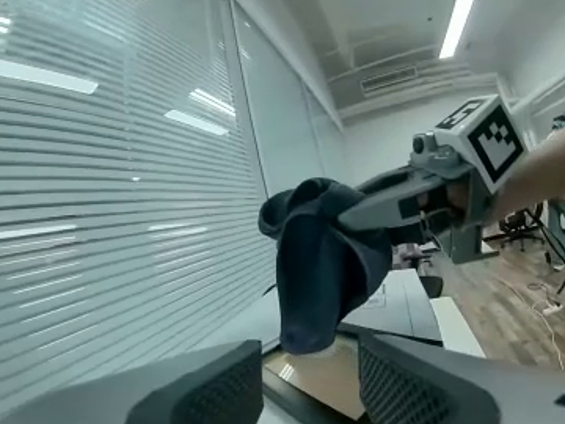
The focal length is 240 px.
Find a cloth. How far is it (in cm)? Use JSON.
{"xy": [317, 253], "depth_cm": 19.4}
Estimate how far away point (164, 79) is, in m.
0.51
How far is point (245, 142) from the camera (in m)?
0.84
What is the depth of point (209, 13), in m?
0.71
